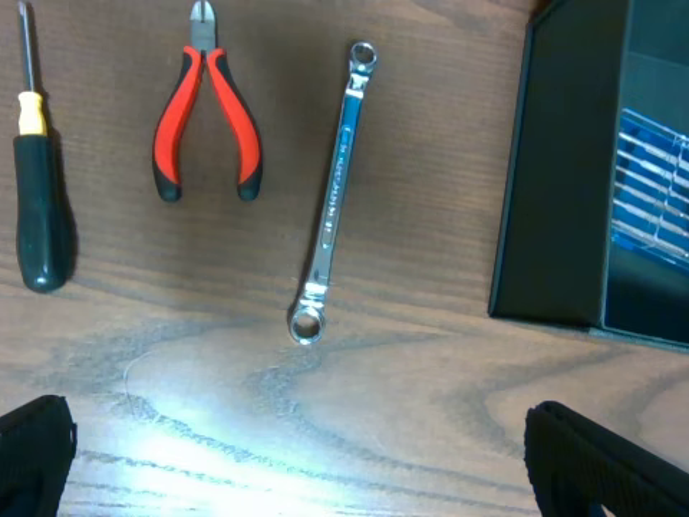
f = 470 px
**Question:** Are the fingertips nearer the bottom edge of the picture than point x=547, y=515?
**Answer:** Nope.

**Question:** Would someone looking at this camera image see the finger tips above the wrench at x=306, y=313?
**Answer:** Nope.

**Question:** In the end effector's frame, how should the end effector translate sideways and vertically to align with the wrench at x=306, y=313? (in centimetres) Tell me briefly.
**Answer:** Shift 0.3 cm right and 6.1 cm down.

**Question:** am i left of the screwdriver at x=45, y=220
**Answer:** nope

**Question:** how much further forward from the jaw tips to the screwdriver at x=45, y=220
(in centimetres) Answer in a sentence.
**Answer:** The approach depth from the fingertips to the screwdriver at x=45, y=220 is about 13.3 cm.

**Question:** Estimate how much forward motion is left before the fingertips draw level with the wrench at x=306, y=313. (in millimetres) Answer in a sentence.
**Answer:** To be level with the wrench at x=306, y=313, the gripper must still advance 137 mm.

